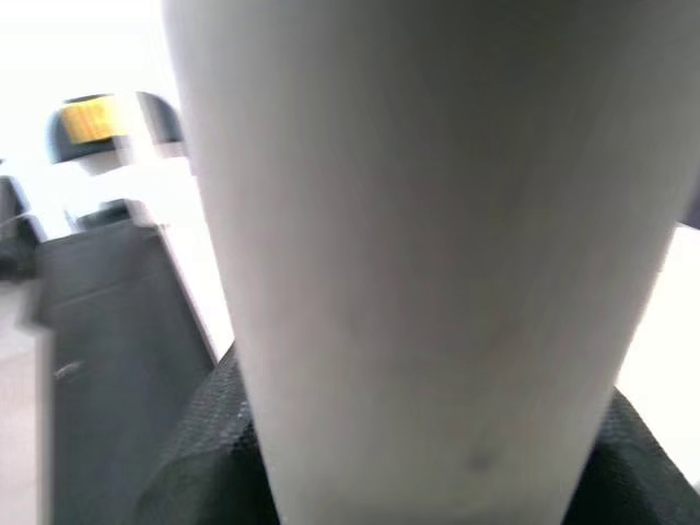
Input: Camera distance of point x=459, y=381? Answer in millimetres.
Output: Estimated at 53 mm.
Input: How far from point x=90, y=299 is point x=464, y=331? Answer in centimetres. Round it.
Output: About 33 cm, straight-line.
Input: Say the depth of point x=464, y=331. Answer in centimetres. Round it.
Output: 5 cm, roughly.
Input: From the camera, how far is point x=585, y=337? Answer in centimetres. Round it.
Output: That's 5 cm.
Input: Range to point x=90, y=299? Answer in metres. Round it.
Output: Estimated at 0.31 m.
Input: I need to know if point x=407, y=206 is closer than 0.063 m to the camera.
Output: Yep.
